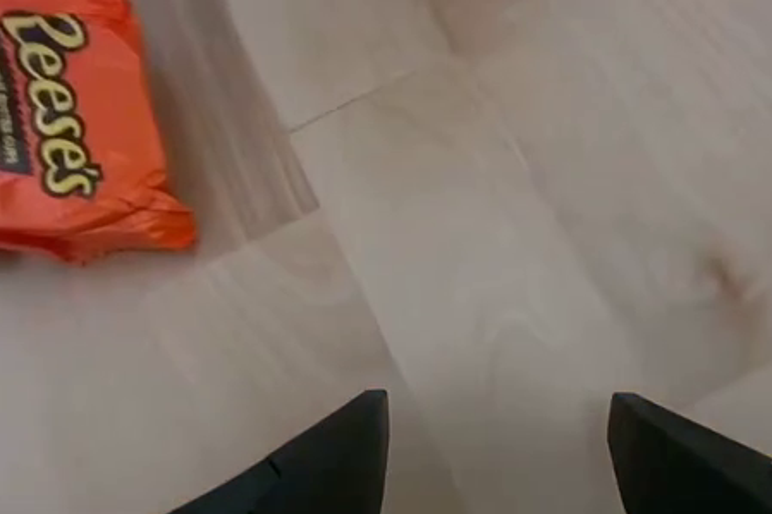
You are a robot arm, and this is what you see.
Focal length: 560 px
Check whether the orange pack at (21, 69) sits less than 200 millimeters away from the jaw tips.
yes
